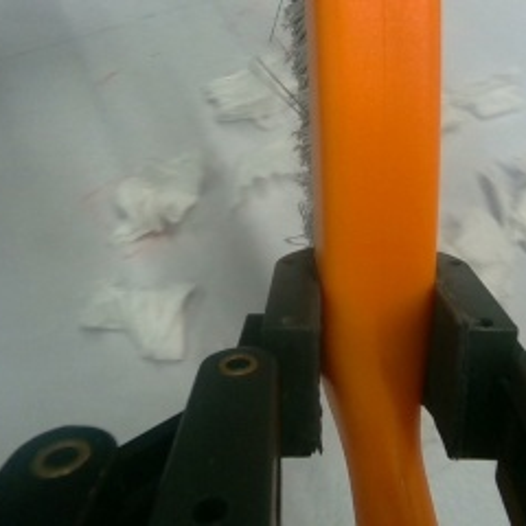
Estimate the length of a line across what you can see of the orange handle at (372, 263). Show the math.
Real size ≈ 2.2 cm
Opposite edges: (318, 263), (435, 263)
Size in the image = 435 − 318 = 117 px
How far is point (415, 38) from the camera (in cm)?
7.9
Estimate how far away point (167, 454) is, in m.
0.07
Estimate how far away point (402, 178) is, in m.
0.08
